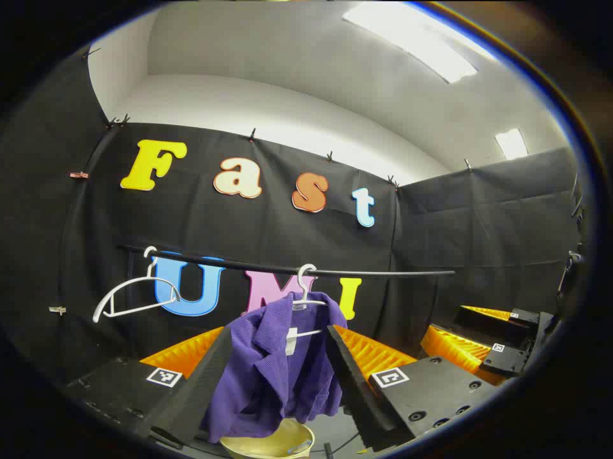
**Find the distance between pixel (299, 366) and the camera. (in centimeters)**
Looks like 39.7 centimeters.

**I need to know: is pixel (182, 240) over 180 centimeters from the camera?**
No

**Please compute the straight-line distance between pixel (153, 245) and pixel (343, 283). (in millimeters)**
Roughly 924 millimeters.

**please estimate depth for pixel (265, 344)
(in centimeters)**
About 32.1 centimeters.

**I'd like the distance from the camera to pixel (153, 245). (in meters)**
Close to 0.693 meters.

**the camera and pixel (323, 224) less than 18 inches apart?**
No

